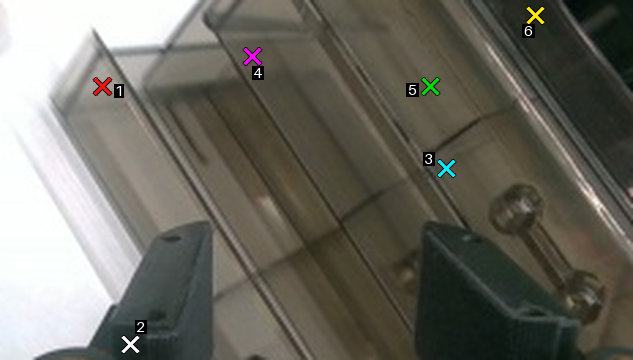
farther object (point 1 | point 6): Point 6.
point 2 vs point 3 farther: Point 3.
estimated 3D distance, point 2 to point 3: 0.109 m.
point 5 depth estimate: 0.157 m.
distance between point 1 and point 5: 0.105 m.
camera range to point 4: 0.183 m.
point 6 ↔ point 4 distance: 0.128 m.
